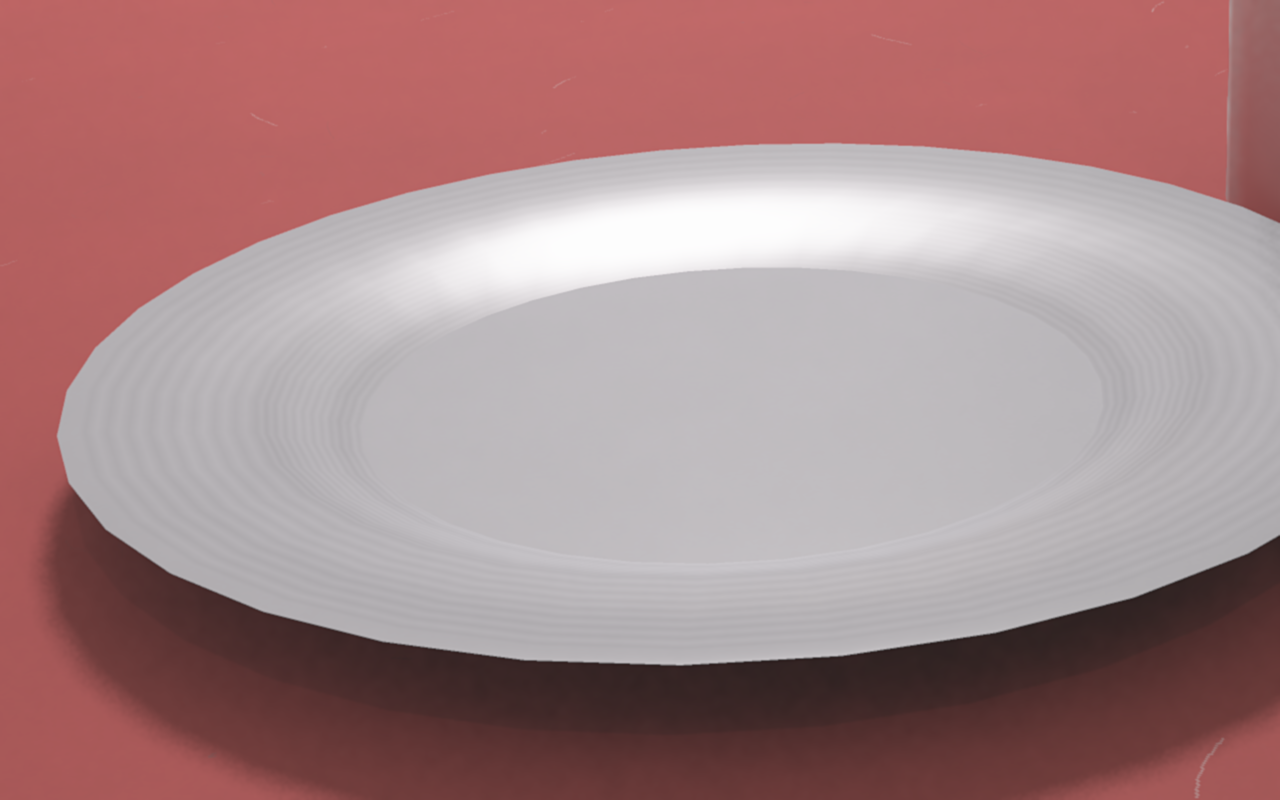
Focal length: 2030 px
lens-to-plate at pixel column 704, row 405 distance: 12.2 inches
distant one of the spot at column 345, row 322, the spot at column 59, row 722: The spot at column 345, row 322
distance from camera to the spot at column 242, row 582: 9.6 inches
estimated depth of the spot at column 817, row 730: 9.2 inches
the spot at column 989, row 619 depth (from camera): 8.8 inches
depth reading for the spot at column 564, row 269: 14.4 inches
